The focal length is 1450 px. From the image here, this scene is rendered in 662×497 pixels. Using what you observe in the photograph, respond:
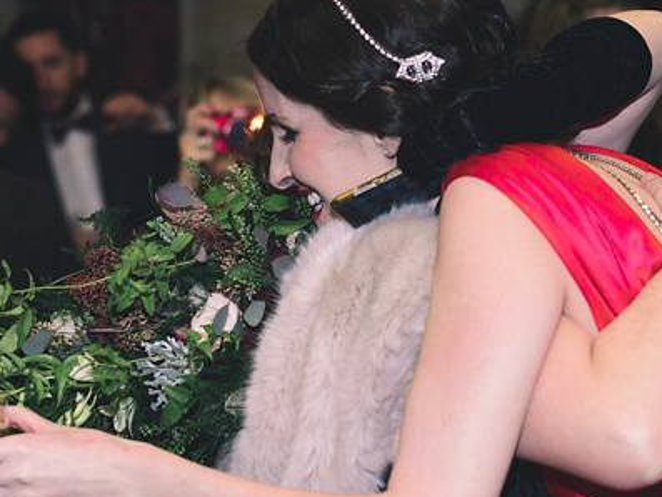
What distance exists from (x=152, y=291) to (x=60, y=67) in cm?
374

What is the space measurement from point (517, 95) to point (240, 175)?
1.74 feet

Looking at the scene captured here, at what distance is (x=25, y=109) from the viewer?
189 inches

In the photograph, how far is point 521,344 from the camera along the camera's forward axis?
1.19m

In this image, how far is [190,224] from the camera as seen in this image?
1.77 m

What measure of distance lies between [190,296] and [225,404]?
18 centimetres

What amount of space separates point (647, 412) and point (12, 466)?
0.54 m

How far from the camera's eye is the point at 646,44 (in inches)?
60.9

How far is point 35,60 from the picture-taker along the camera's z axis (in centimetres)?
527

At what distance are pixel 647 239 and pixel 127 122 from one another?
4.10 meters

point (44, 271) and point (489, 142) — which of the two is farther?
point (44, 271)

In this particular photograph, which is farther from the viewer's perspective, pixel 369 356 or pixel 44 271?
pixel 44 271

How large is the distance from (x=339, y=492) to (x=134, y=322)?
47 centimetres

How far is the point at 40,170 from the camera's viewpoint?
500cm

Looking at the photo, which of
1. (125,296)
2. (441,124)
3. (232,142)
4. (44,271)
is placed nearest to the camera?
(441,124)

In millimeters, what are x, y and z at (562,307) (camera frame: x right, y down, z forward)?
(202, 51, 1251)

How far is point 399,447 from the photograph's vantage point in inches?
48.3

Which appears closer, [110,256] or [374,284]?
[374,284]

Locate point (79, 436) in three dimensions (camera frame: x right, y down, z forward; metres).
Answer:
(-0.22, 0.17, 1.28)

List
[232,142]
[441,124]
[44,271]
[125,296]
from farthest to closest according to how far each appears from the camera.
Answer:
[44,271]
[232,142]
[125,296]
[441,124]

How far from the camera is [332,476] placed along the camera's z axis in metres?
1.33

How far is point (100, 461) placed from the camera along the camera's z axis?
1250 millimetres

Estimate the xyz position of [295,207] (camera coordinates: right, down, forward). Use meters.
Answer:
(-0.04, -0.05, 1.77)
